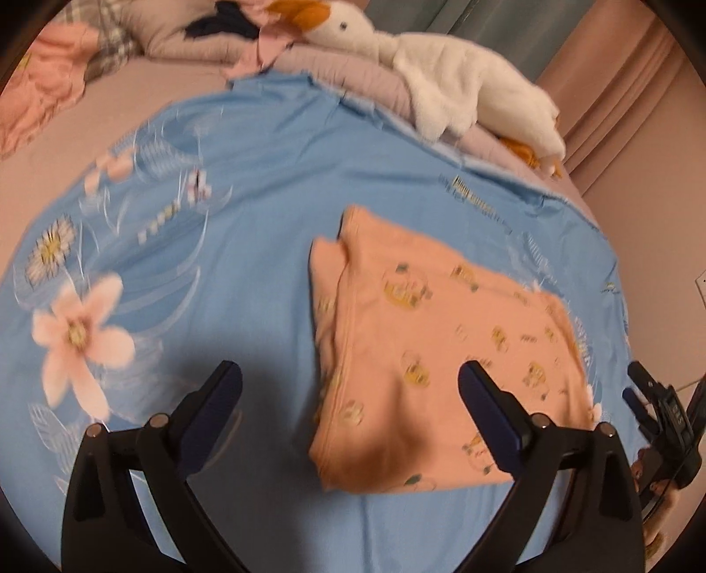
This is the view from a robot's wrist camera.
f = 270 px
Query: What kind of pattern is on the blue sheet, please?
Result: A floral pattern.
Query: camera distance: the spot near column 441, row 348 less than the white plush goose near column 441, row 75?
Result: yes
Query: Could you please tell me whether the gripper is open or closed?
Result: It is open.
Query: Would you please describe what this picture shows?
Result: A robot gripper is held over a bed with a blue floral sheet, where a folded orange printed cloth lies in front of a white plush bird with an orange beak.
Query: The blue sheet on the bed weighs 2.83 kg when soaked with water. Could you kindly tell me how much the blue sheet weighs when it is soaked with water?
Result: 2.83 kg
